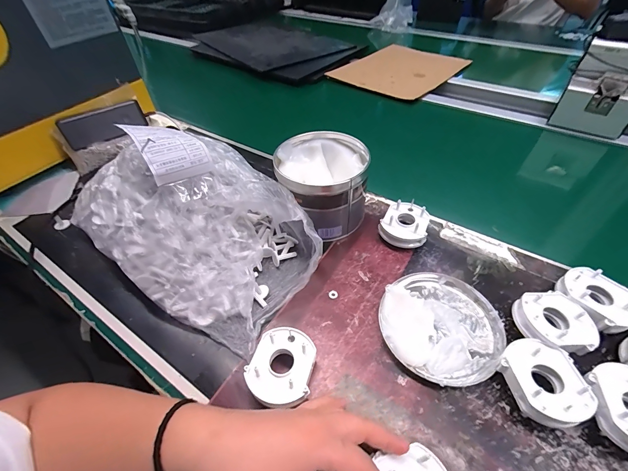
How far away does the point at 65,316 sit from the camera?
1150 millimetres

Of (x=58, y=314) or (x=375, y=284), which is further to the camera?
(x=58, y=314)

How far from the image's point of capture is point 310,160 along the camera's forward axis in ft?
1.501

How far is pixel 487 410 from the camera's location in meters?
0.282

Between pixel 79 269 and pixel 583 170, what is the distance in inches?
38.55

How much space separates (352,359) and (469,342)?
128mm

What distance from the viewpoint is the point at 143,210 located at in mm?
356

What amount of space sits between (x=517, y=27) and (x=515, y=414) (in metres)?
1.609

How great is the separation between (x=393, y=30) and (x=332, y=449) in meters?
1.386

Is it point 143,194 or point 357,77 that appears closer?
point 143,194

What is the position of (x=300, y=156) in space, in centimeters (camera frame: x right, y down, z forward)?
(-2.0, -11.8, 45.0)

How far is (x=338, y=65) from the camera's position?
0.899 m

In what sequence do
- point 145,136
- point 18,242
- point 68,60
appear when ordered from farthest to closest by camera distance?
point 68,60 > point 18,242 > point 145,136

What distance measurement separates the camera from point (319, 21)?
127.2 centimetres

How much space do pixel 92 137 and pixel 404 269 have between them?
0.573 m

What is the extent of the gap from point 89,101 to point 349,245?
0.549m

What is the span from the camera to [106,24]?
0.520 m

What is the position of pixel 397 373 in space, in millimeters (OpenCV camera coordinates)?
(86, 141, 307)

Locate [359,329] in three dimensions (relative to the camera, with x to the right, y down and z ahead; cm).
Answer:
(5.1, 10.6, 34.0)

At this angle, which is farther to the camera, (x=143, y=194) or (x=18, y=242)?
(x=18, y=242)

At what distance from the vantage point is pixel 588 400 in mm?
255

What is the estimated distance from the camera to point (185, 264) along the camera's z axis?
350 millimetres

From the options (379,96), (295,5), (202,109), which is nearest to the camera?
(379,96)
